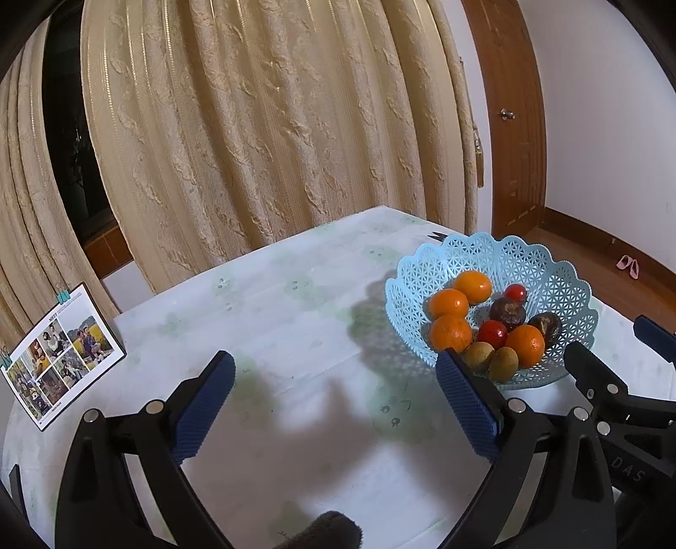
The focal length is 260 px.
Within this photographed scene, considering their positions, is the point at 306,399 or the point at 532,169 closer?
the point at 306,399

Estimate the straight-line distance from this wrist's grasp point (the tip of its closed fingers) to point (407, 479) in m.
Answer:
0.119

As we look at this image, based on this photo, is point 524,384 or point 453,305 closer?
point 524,384

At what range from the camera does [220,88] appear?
409mm

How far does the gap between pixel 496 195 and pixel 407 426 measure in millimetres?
1521

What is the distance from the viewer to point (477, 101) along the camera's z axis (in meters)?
0.913

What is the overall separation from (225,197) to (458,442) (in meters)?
0.716

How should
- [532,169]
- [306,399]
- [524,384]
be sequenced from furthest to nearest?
[532,169] > [306,399] > [524,384]

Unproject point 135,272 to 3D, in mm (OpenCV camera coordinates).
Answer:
(-588, -19, 600)

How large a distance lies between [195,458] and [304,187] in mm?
620

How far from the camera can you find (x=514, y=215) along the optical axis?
1.450 meters

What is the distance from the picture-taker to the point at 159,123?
0.395 m

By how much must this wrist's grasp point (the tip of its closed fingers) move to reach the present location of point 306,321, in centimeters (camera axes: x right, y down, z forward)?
(-3.4, 1.6, 17.5)

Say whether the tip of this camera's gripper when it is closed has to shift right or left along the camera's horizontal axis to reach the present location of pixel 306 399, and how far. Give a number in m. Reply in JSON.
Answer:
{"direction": "left", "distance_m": 0.026}

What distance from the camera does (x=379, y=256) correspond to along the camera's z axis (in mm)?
394

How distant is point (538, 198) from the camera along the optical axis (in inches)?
61.93

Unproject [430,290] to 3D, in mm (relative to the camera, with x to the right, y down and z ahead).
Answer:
(105, 13, 276)

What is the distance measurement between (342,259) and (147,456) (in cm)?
38.0

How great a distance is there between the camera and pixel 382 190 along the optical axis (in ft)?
2.526

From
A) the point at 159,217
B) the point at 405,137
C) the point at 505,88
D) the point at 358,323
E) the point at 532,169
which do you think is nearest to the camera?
the point at 358,323

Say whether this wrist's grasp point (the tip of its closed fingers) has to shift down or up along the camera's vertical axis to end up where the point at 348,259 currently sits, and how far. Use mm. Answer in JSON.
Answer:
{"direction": "up", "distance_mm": 64}

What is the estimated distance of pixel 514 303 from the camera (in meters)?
0.213

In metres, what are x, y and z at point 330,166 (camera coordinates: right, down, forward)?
(-0.015, -0.342, 0.738)

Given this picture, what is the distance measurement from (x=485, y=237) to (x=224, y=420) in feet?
1.150

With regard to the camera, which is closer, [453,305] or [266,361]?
[453,305]

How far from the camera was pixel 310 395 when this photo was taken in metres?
0.218

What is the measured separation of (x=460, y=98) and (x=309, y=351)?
0.941 m
